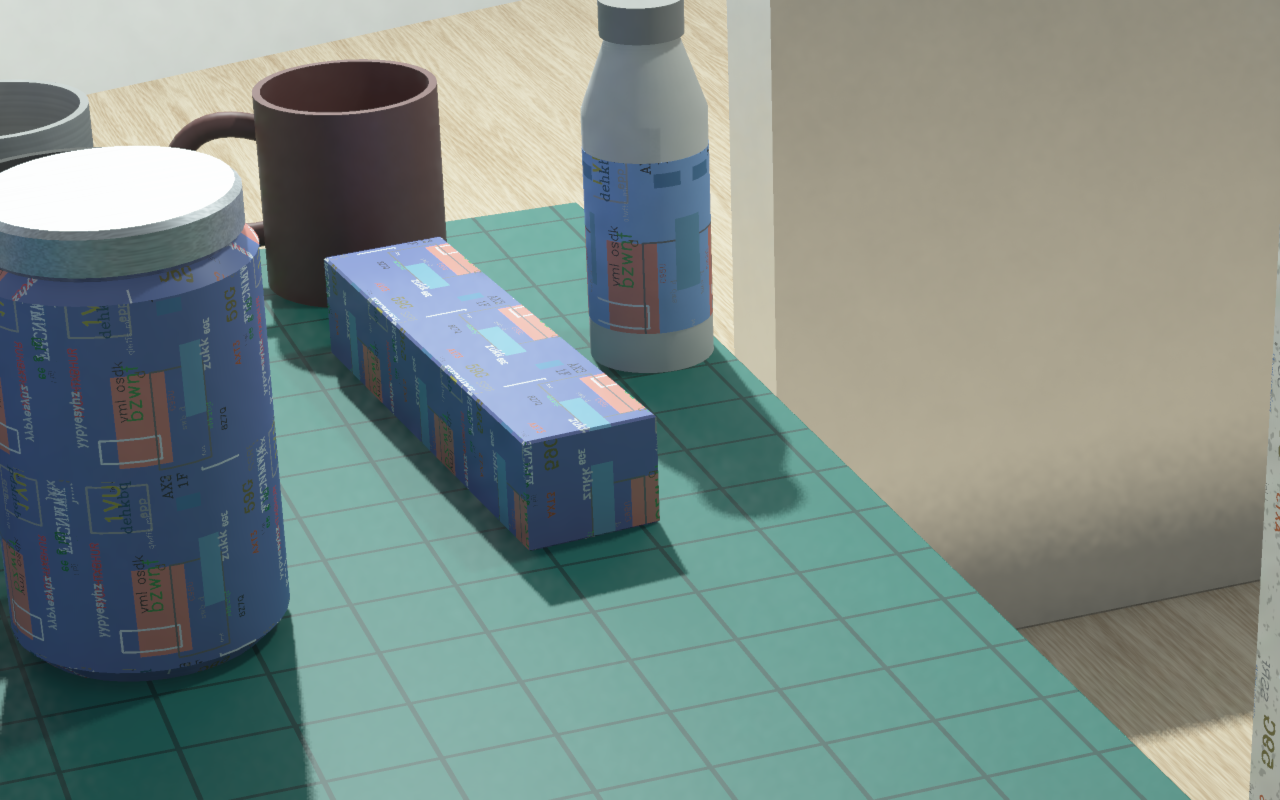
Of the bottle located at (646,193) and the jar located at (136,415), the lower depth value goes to the jar.
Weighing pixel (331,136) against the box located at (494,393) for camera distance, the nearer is the box located at (494,393).
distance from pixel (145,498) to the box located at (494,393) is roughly 15 centimeters
